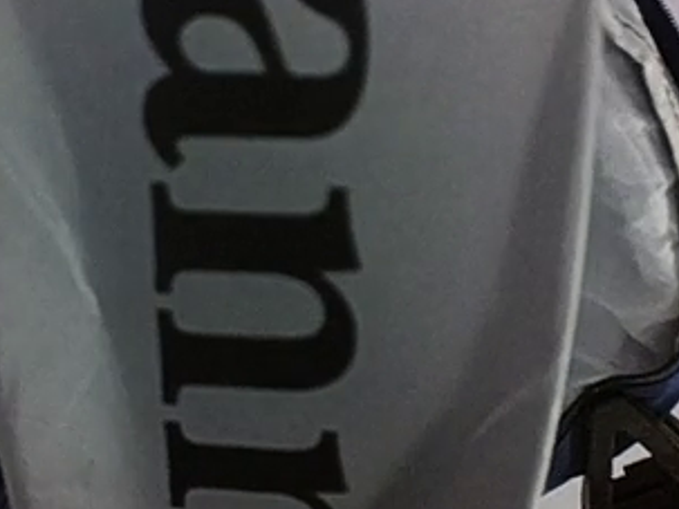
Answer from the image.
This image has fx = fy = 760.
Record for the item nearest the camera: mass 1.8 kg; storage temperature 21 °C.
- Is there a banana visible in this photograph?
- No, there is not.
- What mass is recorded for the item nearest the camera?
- 1.8 kg
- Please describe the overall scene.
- A grey, sheet-like surface fills most of the view, with large black letters printed sideways down it. Crumpled pale material appears along the right side, and a black angular part with dark blue areas is visible in the lower right corner. The picture is rather dim and slightly blurred.
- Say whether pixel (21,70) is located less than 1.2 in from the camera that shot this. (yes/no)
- no
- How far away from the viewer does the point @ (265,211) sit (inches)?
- 2.0 in
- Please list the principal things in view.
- Grey sheet-like material with black letters, crumpled pale material, black and dark blue parts
